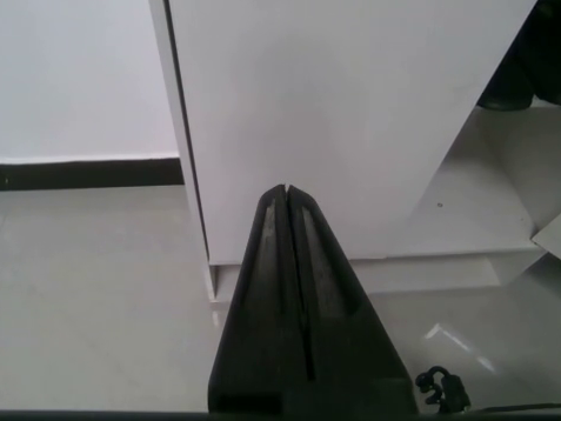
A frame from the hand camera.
How far does the camera sit from the slippers @ (545, 58)? Answer in m. Tell me briefly. Answer: From the viewpoint of this photo, the slippers @ (545, 58) is 0.388 m away.
Does the spot at (461, 242) lie farther from the camera than the spot at (391, 74)? Answer yes or no. Answer: yes
Please estimate how far the spot at (547, 75) lies from the slippers @ (545, 58). Answer in m. Tell me briefly. Answer: The segment joining the spot at (547, 75) and the slippers @ (545, 58) has a length of 0.024 m.
Looking at this photo, what's the depth of the spot at (179, 321)? Answer in m. Tell me briefly. Answer: The spot at (179, 321) appears at a camera distance of 0.526 m.
What's the length of the vector from the spot at (179, 321) to the spot at (182, 255)? Answer in m. Tell me briefly. Answer: Straight-line distance, the spot at (179, 321) to the spot at (182, 255): 0.102 m.
What's the range from the camera to the spot at (547, 75)? Answer in m. Tell me briefly. Answer: The spot at (547, 75) sits 0.377 m from the camera.
Please tell me the depth of the spot at (185, 254) as seen from the camera. Answer in m. Tell me briefly. Answer: Seen from the camera, the spot at (185, 254) lies at a depth of 0.583 m.
